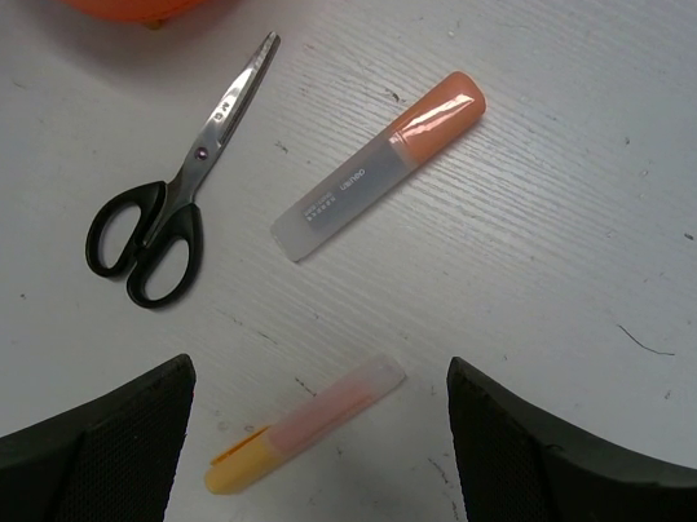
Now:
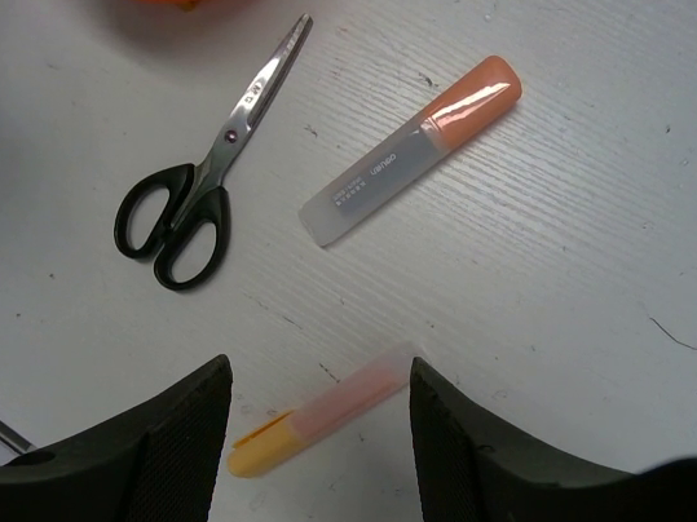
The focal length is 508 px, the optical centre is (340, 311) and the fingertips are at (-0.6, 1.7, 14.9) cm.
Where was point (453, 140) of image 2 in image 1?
[421, 155]
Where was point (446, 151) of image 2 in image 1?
[415, 165]
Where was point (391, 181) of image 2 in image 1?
[361, 195]
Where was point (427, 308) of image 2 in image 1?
[400, 320]
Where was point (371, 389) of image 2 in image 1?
[348, 402]
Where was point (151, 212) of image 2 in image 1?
[123, 230]
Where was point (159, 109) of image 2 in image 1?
[129, 127]
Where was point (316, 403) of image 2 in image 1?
[293, 418]
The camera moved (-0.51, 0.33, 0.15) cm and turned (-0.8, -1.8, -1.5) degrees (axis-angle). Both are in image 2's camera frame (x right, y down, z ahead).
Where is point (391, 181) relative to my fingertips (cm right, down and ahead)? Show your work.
Match in image 1: (361, 195)
Lens distortion: small
Corrected for the turn = (361, 195) rotated by (0.8, 1.8, 1.5) degrees = (380, 188)
Shift in x = 380 − 391 = -11 px
Pixels from centre = 380 − 340 = 40 px
Depth = (focal length × move right − pixels from centre × move ahead) / shift = (508 × (-0.51) − 40 × 0.15) / (-11) = (-259.08 − 6) / (-11) = -265.08 / (-11) = 24.1 cm
Right of the camera = (x − centre x) × depth / focal length = (391 − 340) × 24.1 / 508 = 2.4 cm
Down from the camera = (y − centre y) × depth / focal length = (181 − 311) × 24.1 / 508 = -6.2 cm
From the fingertips = (right, down, depth) − fingertips = (2.4, -6.2, 24.1) − (-0.6, 1.7, 14.9) = (3.0, -7.9, 9.2) cm
Is that point where the fingertips would close? no
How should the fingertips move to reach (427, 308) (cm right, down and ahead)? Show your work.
Match in image 1: (400, 320)
Lens distortion: small
Corrected for the turn = (400, 320) rotated by (0.8, 1.8, 1.5) degrees = (416, 315)
Shift in x = 416 − 427 = -11 px
Pixels from centre = 416 − 340 = 76 px
Depth = (focal length × move right − pixels from centre × move ahead) / shift = (508 × (-0.51) − 76 × 0.15) / (-11) = (-259.08 − 11.4) / (-11) = -270.48 / (-11) = 24.6 cm
Right of the camera = (x − centre x) × depth / focal length = (427 − 340) × 24.6 / 508 = 4.2 cm
Down from the camera = (y − centre y) × depth / focal length = (308 − 311) × 24.6 / 508 = -0.1 cm
From the fingertips = (right, down, depth) − fingertips = (4.2, -0.1, 24.6) − (-0.6, 1.7, 14.9) = (4.8, -1.8, 9.7) cm
Is that point where the fingertips would close? no
